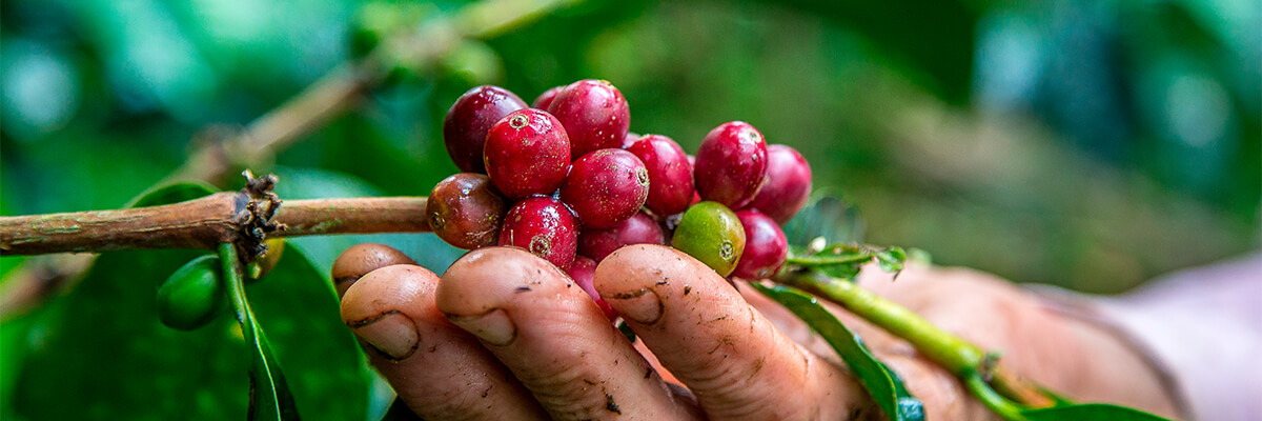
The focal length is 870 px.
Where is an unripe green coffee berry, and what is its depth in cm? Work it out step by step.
Pixel: (711, 237)
Edge pixels: (684, 212), (738, 261)
Apparent size = √((738 − 684)² + (261 − 212)²) = 73 px
True size ≈ 1.2 cm
Depth = focal length × true size / apparent size = 870 × 1.2 / 73 = 14.3 cm
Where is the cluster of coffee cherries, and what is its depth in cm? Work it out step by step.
Pixel: (612, 182)
Edge pixels: (453, 159), (801, 205)
Apparent size = √((801 − 453)² + (205 − 159)²) = 351 px
True size ≈ 6.0 cm
Depth = focal length × true size / apparent size = 870 × 6.0 / 351 = 14.9 cm
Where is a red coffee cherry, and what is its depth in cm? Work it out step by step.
Pixel: (526, 153)
Edge pixels: (512, 197), (541, 111)
Apparent size = √((541 − 512)² + (197 − 111)²) = 91 px
True size ≈ 1.4 cm
Depth = focal length × true size / apparent size = 870 × 1.4 / 91 = 13.4 cm
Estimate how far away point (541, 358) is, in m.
0.132
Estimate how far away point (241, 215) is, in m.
0.146
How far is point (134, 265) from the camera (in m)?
0.176
